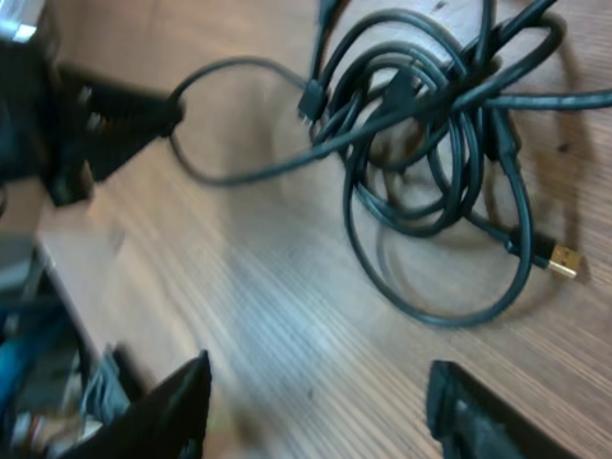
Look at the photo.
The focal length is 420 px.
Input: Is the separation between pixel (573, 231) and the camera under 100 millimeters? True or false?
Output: false
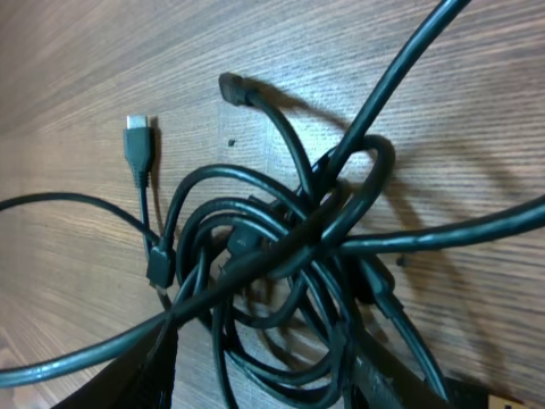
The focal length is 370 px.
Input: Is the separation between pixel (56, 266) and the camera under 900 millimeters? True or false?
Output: true
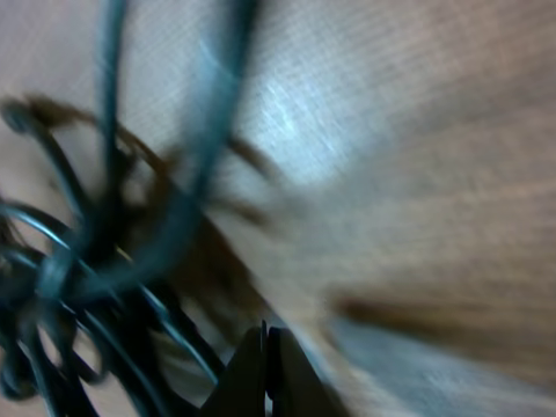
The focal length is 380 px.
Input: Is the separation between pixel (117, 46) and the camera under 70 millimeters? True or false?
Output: false
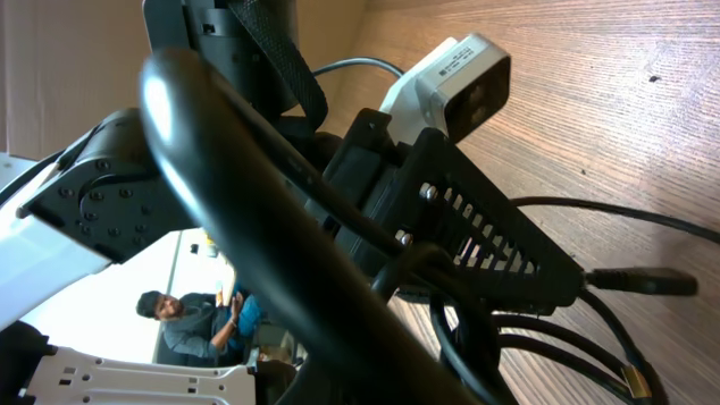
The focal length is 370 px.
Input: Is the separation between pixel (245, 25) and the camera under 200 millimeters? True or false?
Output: true
